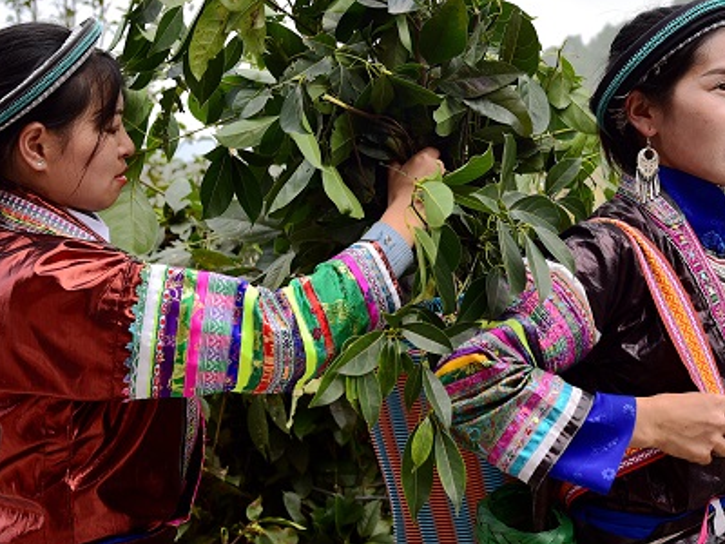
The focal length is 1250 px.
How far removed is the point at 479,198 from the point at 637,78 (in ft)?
1.22

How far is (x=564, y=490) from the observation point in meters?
1.55

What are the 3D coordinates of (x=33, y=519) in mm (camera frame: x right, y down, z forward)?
(-401, 302, 1553)

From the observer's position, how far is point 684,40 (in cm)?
155

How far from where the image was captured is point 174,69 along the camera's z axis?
71.4 inches

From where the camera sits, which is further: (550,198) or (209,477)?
(209,477)

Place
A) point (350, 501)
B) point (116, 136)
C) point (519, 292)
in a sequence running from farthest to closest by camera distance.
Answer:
point (350, 501) > point (116, 136) > point (519, 292)

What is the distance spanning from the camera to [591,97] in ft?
5.40

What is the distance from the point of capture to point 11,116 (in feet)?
5.00

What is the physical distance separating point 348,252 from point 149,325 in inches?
9.5

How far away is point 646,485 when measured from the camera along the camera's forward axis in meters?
1.50

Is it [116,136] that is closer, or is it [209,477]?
[116,136]

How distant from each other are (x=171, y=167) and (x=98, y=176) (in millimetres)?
2662

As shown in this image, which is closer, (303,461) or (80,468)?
(80,468)

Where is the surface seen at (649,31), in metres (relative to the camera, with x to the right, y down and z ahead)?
(0.36, -0.30, 1.56)

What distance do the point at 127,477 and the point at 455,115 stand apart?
615 millimetres

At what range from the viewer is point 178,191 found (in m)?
2.51

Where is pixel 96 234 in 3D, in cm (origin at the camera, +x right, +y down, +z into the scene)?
(-35, -5, 164)

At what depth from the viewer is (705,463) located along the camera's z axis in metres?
1.44

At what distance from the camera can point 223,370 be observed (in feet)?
4.72

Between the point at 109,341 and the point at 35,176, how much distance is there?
0.28m

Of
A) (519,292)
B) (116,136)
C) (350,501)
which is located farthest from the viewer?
(350,501)

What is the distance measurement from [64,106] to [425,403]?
0.59 meters
